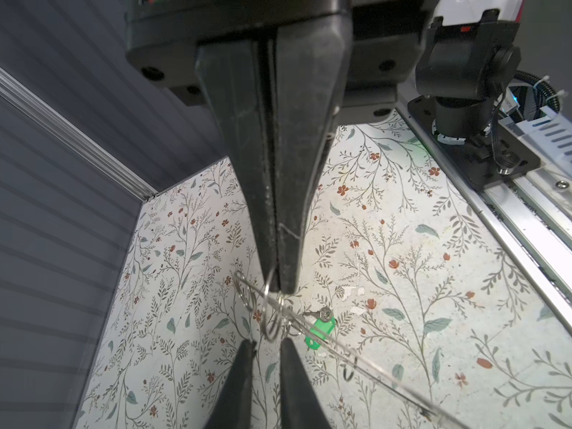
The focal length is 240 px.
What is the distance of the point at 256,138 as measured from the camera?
0.241ft

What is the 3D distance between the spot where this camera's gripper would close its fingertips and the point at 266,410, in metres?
0.27

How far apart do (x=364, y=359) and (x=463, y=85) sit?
0.998 ft

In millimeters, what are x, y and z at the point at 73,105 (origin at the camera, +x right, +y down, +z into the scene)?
(-529, -253, 551)

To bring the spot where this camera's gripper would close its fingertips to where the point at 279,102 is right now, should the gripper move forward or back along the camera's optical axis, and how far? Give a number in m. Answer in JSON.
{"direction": "back", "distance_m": 0.024}

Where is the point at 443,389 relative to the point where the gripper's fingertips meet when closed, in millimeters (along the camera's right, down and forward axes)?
(161, 108, 154)

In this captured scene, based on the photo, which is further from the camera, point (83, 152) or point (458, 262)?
point (83, 152)

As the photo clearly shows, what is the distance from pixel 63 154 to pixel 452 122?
82.8 cm

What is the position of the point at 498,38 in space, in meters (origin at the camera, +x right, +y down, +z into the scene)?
(0.207, -0.162, 0.257)

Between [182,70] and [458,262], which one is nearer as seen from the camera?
[182,70]

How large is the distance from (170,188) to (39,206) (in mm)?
299

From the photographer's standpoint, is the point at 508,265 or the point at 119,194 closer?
the point at 508,265

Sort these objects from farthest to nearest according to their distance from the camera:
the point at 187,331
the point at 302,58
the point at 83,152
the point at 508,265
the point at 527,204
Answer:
1. the point at 83,152
2. the point at 187,331
3. the point at 527,204
4. the point at 508,265
5. the point at 302,58

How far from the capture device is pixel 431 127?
1.313 ft

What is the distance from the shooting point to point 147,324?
1.493ft

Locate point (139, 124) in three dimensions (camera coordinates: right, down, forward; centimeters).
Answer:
(-39.2, -22.5, 60.9)

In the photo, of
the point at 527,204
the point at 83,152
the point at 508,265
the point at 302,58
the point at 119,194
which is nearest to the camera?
the point at 302,58

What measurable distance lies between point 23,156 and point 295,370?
741 mm

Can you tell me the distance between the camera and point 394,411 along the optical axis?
25.4cm

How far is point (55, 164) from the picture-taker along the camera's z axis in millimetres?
545

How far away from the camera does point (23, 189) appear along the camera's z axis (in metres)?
0.47

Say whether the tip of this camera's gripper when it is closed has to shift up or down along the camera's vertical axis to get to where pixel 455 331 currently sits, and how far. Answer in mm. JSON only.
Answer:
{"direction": "down", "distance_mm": 63}

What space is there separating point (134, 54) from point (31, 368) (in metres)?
0.62

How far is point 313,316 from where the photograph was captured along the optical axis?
33.2cm

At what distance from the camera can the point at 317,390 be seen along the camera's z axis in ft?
0.94

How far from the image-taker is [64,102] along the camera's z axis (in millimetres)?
542

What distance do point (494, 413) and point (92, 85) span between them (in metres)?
0.83
